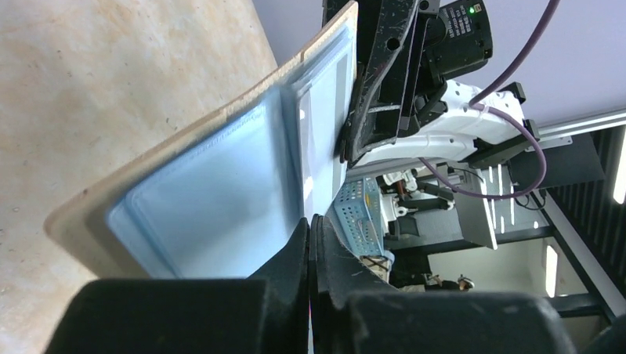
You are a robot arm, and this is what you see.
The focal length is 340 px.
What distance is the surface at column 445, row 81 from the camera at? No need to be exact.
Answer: The surface at column 445, row 81 has a depth from the camera of 32 centimeters.
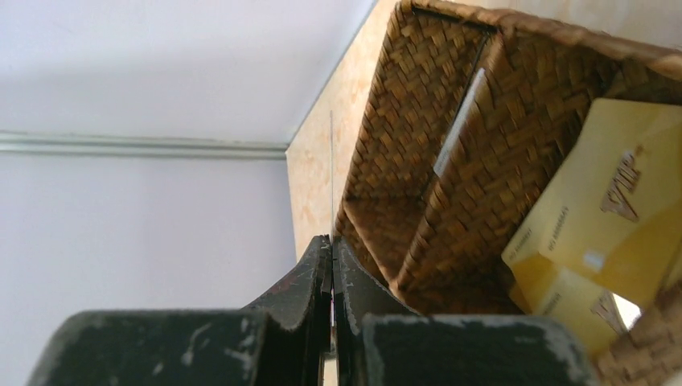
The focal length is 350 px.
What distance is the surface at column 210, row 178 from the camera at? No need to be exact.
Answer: The surface at column 210, row 178 has a depth from the camera of 71 centimeters.
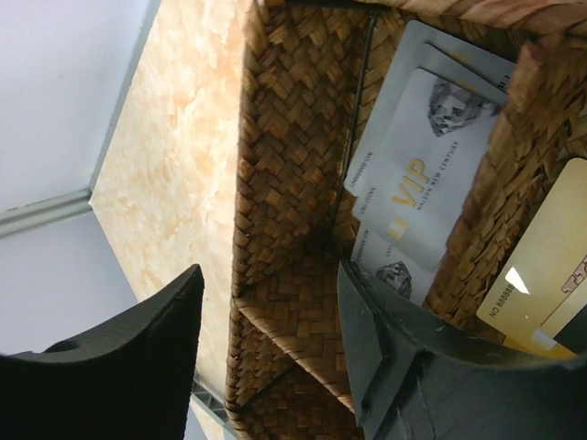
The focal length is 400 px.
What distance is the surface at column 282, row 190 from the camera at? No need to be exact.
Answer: The surface at column 282, row 190 has a depth from the camera of 20 centimeters.
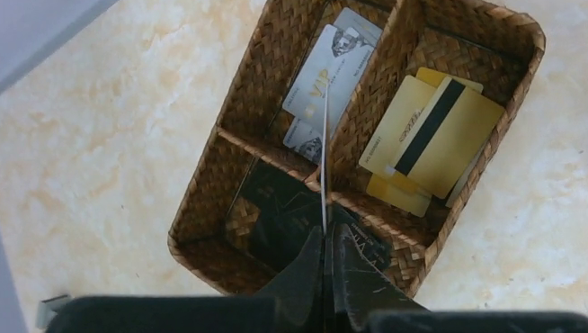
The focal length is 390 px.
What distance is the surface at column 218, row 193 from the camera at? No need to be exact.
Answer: The surface at column 218, row 193 has a depth from the camera of 36 centimeters.
